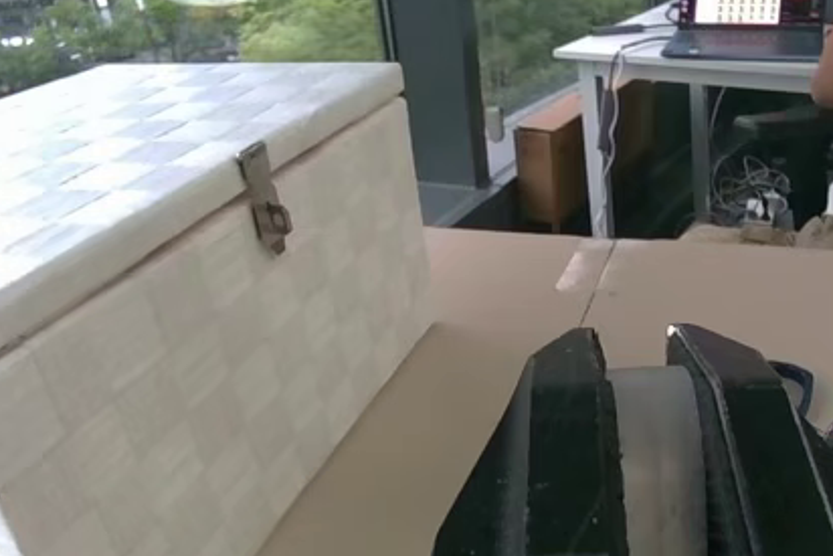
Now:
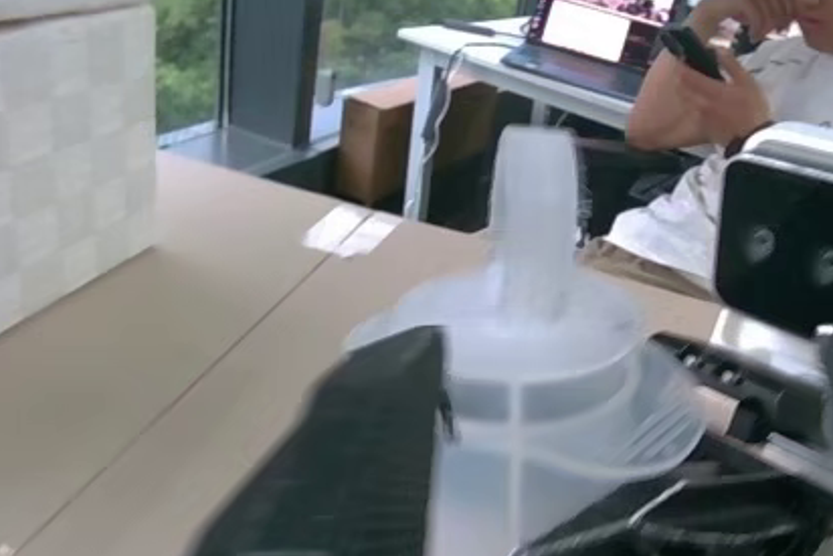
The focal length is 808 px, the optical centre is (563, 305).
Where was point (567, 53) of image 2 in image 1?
[722, 29]
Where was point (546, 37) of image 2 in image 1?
[698, 18]
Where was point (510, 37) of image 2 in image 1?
[661, 28]
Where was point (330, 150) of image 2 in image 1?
[510, 182]
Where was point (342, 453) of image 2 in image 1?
on the gripper
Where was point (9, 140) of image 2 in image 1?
[325, 258]
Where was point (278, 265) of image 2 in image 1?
[546, 314]
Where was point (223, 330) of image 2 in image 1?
hidden
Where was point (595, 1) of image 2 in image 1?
out of view
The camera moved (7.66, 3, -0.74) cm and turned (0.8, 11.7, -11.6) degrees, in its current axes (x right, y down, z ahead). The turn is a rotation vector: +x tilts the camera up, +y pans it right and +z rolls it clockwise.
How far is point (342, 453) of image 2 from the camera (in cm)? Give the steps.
In image 1: it moves with the camera, so can't triangulate
Depth by eye ≈ 7.3 cm
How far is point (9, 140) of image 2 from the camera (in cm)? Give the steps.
In image 1: (325, 258)
Lens distortion: too large to triangulate
Depth by eye ≈ 39.8 cm
